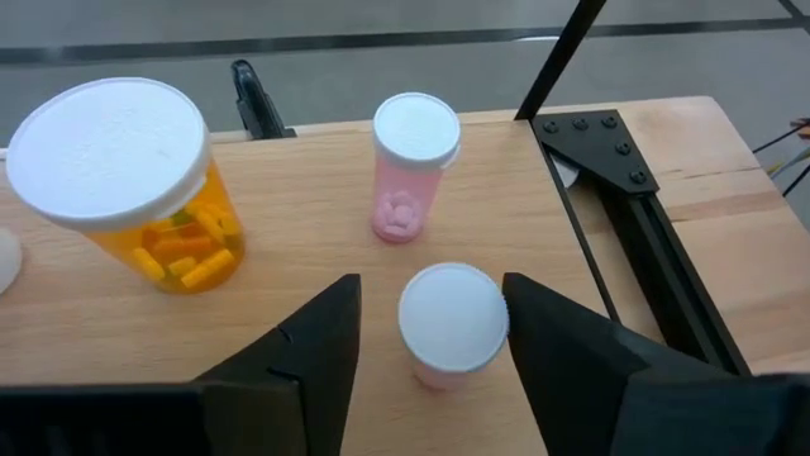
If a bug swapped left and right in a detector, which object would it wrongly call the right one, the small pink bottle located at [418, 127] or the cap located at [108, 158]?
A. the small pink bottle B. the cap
B. the cap
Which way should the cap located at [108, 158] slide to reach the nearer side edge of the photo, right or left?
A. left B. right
A. left
